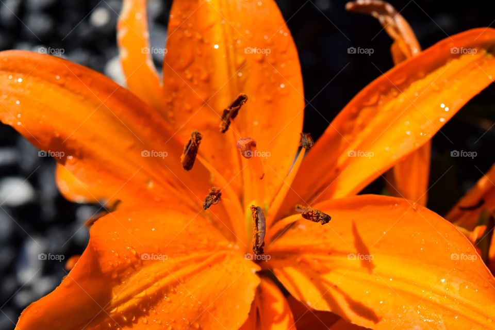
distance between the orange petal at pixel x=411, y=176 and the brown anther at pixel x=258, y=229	6.2 cm
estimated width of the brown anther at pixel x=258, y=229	0.4 cm
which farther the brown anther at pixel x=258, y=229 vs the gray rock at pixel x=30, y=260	The gray rock
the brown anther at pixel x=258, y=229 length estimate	1.4 cm
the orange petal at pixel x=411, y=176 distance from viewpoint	26.0 cm
